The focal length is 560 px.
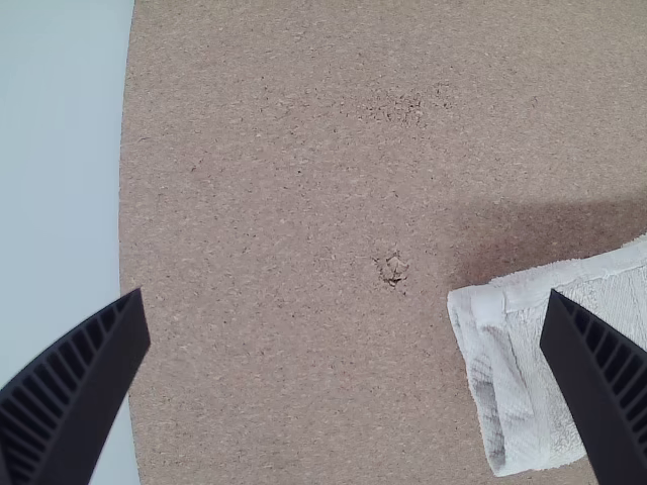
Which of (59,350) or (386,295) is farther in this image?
(386,295)

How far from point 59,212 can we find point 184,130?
7.3cm

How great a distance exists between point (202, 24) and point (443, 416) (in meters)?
0.209

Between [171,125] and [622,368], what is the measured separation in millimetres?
207

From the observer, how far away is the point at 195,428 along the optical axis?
0.744ft

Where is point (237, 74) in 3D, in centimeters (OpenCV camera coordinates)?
(-5.0, -7.9, 23.3)

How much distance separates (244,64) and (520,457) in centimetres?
20.0

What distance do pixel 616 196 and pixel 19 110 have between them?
30.1 cm

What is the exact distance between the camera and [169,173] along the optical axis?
0.231 m

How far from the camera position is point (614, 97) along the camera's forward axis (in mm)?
238

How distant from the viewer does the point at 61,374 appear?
0.089 meters

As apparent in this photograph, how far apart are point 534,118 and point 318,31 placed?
0.346 ft

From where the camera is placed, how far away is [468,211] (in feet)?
0.767

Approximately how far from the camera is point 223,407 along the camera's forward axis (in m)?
0.228

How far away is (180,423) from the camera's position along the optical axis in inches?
8.92

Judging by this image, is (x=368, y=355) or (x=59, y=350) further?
(x=368, y=355)

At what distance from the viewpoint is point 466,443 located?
231 mm

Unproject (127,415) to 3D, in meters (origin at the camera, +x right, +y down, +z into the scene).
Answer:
(-0.101, 0.075, 0.228)

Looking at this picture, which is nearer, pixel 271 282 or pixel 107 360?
pixel 107 360

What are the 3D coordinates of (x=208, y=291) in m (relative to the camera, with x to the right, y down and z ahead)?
(-0.059, 0.016, 0.229)

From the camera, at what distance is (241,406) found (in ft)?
0.748
